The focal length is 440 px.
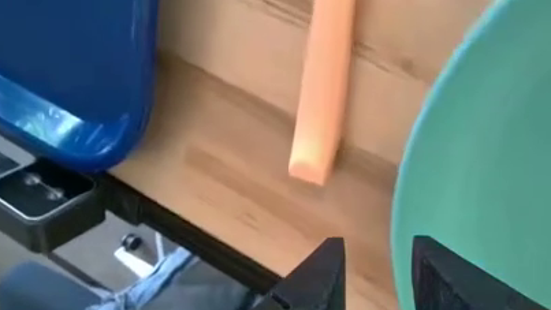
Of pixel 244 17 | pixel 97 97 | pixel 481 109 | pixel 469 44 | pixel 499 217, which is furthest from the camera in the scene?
pixel 97 97

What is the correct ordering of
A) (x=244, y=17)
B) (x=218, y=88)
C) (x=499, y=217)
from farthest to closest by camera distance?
(x=218, y=88)
(x=244, y=17)
(x=499, y=217)

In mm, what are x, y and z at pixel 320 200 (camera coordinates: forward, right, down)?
(219, 23, 22)

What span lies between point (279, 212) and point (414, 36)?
11.5 centimetres

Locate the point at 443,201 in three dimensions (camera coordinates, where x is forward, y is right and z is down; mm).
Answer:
(162, 65, 18)

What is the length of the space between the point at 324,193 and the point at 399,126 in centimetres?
5.3

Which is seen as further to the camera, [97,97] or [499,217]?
[97,97]

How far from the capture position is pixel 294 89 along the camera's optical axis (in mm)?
203

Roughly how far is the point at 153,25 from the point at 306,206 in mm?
109

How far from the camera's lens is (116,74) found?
25.7 centimetres

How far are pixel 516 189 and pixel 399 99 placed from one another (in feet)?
0.19

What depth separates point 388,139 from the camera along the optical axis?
18.8cm

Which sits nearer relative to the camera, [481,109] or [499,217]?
[481,109]

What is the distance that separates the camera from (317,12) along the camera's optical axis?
0.578 ft

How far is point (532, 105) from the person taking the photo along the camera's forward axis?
0.481 ft

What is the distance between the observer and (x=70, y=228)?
0.27 m

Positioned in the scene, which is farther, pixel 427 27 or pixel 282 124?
pixel 282 124

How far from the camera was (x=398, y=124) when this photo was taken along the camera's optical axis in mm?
183

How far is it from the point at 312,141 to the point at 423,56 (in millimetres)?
58

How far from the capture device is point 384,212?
0.662 ft

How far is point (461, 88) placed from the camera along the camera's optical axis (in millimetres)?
136

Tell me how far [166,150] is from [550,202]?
196mm

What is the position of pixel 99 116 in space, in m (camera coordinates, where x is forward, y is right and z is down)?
(0.276, -0.101, -0.022)
